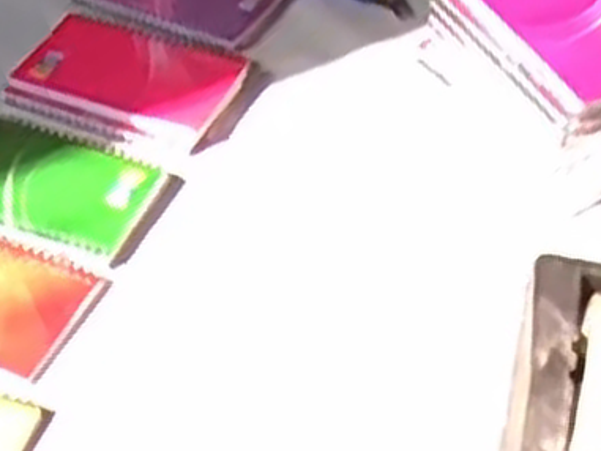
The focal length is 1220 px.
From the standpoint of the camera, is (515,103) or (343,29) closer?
(515,103)

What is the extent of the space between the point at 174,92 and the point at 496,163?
210 mm

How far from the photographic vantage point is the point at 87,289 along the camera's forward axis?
65.1 centimetres

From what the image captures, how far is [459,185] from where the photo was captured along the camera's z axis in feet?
2.141

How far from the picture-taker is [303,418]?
0.584 meters

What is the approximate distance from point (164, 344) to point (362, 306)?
0.103 meters

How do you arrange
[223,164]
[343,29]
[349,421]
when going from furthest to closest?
[343,29]
[223,164]
[349,421]

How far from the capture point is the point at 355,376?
1.946 feet

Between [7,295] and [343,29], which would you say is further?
[343,29]

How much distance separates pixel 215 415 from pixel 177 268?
0.353 feet

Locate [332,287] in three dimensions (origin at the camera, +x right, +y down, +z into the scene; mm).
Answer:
(17, 33, 640)

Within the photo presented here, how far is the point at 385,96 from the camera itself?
2.422 feet

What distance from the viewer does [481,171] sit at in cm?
65.7

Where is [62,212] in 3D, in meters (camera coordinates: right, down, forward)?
(-0.134, -0.007, 0.685)

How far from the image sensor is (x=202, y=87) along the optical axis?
76.1cm

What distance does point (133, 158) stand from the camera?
73.3 centimetres

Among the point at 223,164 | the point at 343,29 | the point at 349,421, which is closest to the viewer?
the point at 349,421

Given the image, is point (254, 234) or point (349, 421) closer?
point (349, 421)

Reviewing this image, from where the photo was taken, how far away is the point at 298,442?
572mm

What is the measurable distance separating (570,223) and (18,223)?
30.9 cm

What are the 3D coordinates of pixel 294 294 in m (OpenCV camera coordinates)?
(-0.003, 0.036, 0.645)

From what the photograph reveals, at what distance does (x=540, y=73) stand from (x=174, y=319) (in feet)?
0.755

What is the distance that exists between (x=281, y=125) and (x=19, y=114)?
16.0cm
